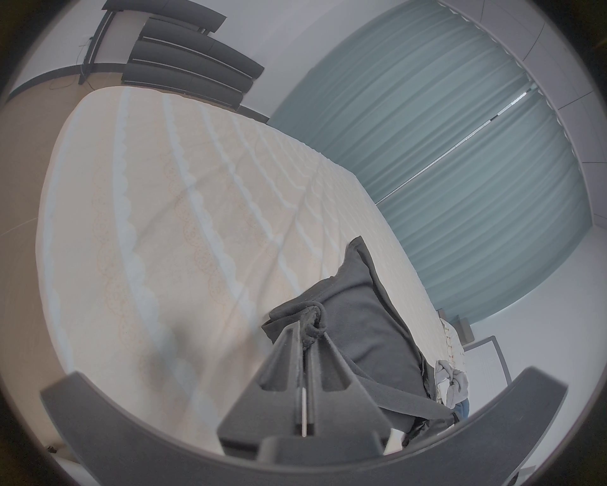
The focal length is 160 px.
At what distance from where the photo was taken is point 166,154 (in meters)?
0.148

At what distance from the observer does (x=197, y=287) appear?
0.119 metres

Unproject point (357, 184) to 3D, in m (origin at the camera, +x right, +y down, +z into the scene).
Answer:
(0.385, -0.406, 1.075)

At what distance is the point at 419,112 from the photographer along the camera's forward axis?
0.998 m

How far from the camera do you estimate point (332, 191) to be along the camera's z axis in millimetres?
509

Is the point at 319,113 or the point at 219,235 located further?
the point at 319,113

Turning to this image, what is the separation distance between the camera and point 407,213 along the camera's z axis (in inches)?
51.40

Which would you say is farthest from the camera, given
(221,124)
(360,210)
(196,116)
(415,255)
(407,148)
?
(415,255)

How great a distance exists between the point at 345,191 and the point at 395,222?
1.003 metres

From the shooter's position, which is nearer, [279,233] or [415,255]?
[279,233]

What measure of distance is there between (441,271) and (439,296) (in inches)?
10.98

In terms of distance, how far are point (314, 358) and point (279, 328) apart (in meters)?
0.074

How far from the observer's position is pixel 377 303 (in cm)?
31.5

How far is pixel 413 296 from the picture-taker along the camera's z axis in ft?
2.066

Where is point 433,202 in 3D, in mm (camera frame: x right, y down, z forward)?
(1139, -348, 1165)

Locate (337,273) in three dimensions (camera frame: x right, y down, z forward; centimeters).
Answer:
(5.8, 5.2, 26.9)

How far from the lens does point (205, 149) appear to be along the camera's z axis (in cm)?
20.2

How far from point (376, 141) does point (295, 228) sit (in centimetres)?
151.8

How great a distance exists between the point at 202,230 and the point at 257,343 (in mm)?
118

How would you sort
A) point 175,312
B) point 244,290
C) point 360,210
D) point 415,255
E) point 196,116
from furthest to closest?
1. point 415,255
2. point 360,210
3. point 196,116
4. point 244,290
5. point 175,312

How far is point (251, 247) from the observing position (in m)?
0.180

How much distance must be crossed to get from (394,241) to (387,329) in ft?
2.639

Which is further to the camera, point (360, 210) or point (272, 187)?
point (360, 210)
